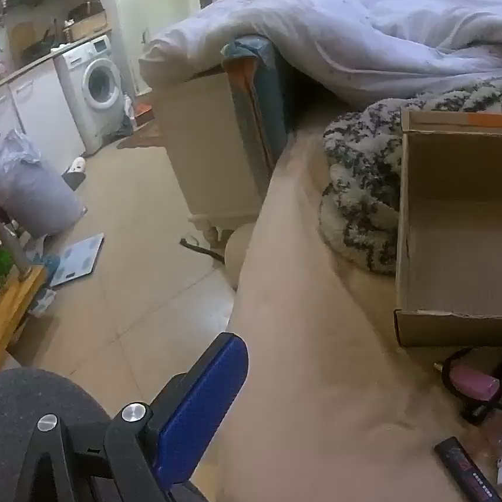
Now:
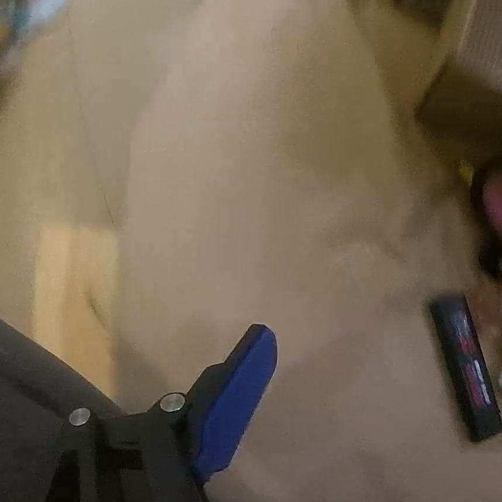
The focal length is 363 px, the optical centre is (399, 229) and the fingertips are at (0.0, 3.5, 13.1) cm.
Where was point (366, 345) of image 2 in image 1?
[400, 479]
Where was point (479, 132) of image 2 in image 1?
[437, 342]
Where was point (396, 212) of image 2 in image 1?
[401, 401]
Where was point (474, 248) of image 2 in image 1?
[456, 408]
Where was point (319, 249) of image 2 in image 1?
[357, 433]
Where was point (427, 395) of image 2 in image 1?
out of view
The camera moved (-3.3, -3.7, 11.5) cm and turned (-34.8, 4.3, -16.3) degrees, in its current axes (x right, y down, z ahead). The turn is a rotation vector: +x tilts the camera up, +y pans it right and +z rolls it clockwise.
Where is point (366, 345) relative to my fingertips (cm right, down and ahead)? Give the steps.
In image 1: (400, 479)
Lens distortion: too large to triangulate
Depth by eye ~ 16.5 cm
Right of the camera ~ -1.6 cm
Down from the camera ~ 5.5 cm
From the fingertips = (right, down, depth) - fingertips = (-1.6, 5.5, 16.5) - (0.0, 3.5, 13.1) = (-1.6, 2.0, 3.4) cm
Would the fingertips close on that exact spot? no
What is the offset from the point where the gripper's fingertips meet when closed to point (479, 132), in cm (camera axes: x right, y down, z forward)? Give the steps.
In image 1: (437, 342)
Lens distortion: small
Corrected for the turn = (437, 342) rotated by (34.8, -4.3, 16.3) degrees = (408, 120)
Shift in x = 408 - 479 = -71 px
Pixels from centre = 408 - 399 = 9 px
Depth = (focal length * move right - pixels from centre * move ahead) / shift = (363 * (-3.3) - 9 * 11.5) / (-71) = (-1197.9 - 103.5) / (-71) = -1301.4 / (-71) = 18.3 cm
Right of the camera ~ 4.2 cm
Down from the camera ~ -5.1 cm
From the fingertips = (right, down, depth) - fingertips = (4.2, -5.1, 18.3) - (0.0, 3.5, 13.1) = (4.2, -8.6, 5.2) cm
Would the fingertips close on that exact spot? no
